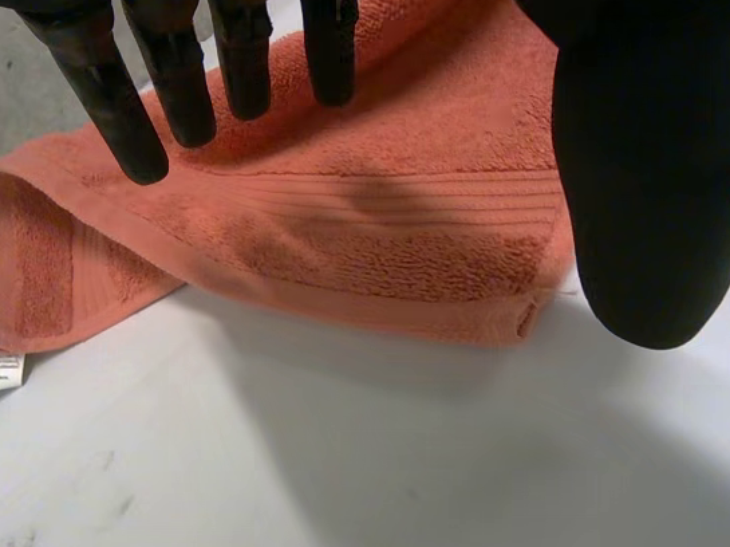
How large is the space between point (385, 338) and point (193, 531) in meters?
0.075

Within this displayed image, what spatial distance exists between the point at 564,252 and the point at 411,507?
79 millimetres

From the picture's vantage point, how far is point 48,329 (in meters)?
0.242

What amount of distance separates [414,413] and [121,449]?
0.106 m

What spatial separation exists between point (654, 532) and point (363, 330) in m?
0.088

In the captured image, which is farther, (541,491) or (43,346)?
(43,346)

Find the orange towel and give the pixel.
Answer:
[382, 212]

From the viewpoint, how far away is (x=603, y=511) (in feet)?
0.328

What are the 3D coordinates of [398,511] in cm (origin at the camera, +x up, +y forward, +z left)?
(-5.4, 11.8, -0.7)

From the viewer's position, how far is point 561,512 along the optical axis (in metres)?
0.102

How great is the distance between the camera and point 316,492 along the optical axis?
13.0cm

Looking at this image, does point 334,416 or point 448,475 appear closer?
point 448,475

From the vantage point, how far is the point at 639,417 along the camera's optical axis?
0.109m

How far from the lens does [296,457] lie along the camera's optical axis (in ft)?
0.459

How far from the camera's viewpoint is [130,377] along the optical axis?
20.0cm

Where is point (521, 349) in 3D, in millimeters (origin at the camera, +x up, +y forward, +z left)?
(-19, 132, -39)

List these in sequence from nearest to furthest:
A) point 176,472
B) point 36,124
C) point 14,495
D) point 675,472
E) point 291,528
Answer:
point 675,472, point 291,528, point 176,472, point 14,495, point 36,124

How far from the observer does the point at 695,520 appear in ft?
0.307
